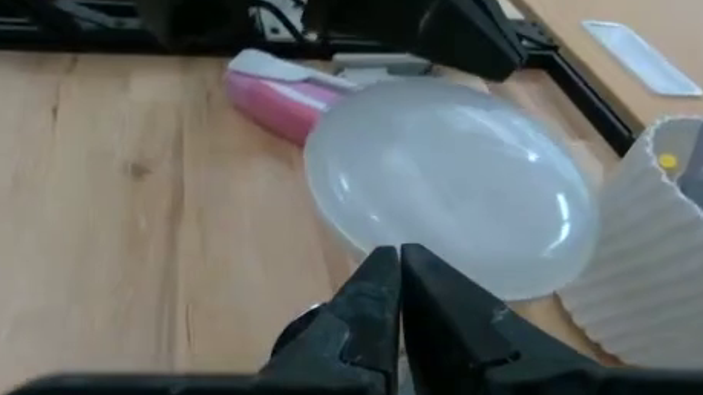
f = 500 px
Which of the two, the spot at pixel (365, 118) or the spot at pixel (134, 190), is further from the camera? The spot at pixel (134, 190).
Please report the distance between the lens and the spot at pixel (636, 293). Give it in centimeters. 27.4 cm.
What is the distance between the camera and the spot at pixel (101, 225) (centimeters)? 31.0 cm.
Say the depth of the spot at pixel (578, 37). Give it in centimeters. 65.3 cm.
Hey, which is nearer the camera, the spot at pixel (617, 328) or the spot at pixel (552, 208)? The spot at pixel (552, 208).
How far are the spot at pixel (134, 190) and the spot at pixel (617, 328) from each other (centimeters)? 31.7 cm.
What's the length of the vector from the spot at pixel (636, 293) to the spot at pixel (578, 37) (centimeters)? 48.5 cm.
